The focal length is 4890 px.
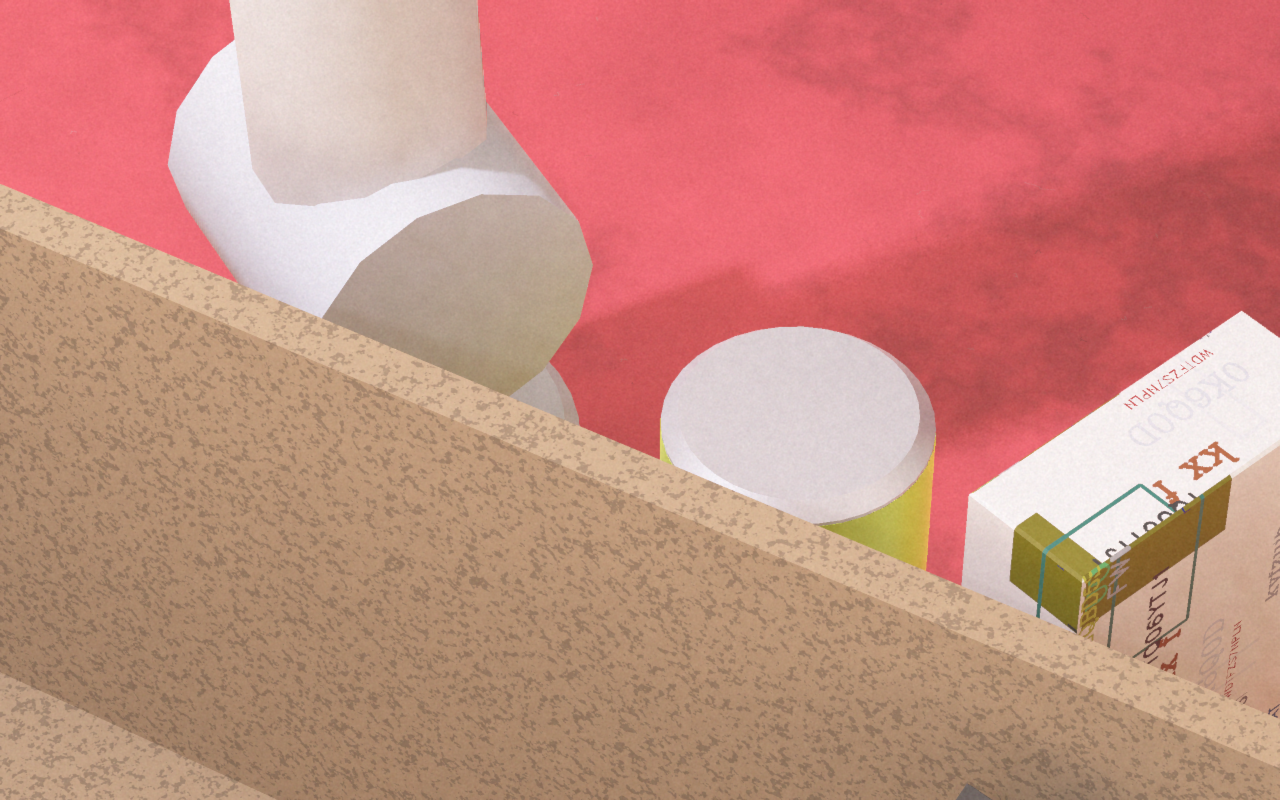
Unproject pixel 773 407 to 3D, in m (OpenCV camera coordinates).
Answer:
(0.032, 0.002, 1.171)

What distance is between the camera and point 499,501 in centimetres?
111.1

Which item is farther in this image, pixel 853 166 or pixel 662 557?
pixel 853 166

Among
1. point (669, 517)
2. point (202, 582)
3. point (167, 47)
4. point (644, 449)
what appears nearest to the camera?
point (669, 517)

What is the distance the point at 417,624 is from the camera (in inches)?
45.62

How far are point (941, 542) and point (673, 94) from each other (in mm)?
191

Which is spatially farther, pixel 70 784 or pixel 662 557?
pixel 70 784

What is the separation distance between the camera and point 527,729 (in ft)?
3.82

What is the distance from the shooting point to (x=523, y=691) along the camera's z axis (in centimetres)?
115.4

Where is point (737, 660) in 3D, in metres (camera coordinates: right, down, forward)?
(0.022, 0.059, 1.104)

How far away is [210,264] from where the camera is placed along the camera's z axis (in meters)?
1.38

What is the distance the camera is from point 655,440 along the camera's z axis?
52.48 inches

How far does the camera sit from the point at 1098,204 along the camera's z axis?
55.11 inches

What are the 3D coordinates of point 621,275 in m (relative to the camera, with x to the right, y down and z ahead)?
(-0.005, -0.035, 1.378)

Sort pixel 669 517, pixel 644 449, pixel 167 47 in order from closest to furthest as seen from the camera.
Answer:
pixel 669 517, pixel 644 449, pixel 167 47

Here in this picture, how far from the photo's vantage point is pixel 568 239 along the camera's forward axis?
3.967 feet

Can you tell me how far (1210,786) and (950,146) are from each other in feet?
1.32

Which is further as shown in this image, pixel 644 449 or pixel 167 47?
pixel 167 47

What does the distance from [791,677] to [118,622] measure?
0.21m

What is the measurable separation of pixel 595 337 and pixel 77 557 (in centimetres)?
20.1

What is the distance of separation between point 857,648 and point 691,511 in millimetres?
47

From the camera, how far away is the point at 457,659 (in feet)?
3.80

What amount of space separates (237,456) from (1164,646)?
222 millimetres
